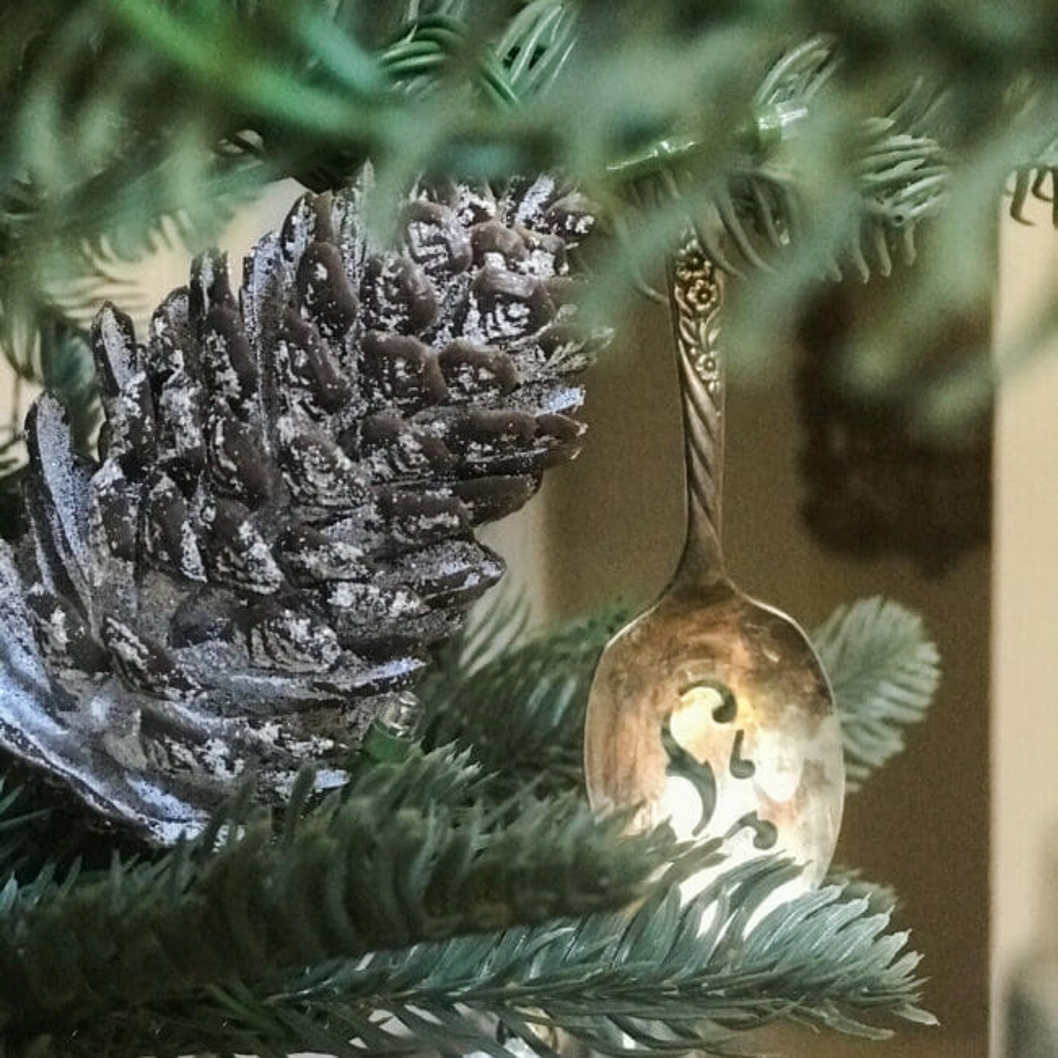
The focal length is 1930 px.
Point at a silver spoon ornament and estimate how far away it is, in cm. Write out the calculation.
Pixel: (716, 668)
Endpoints: (677, 253), (736, 863)
Span in the image = √((736 - 677)² + (863 - 253)²) = 613 px
Physical span ≈ 10.5 cm
Depth = focal length · physical span / span in the image = 1930 · 10.5 / 613 = 33.1 cm
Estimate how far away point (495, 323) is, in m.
0.256
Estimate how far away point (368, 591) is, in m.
0.265
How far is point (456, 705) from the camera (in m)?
0.344
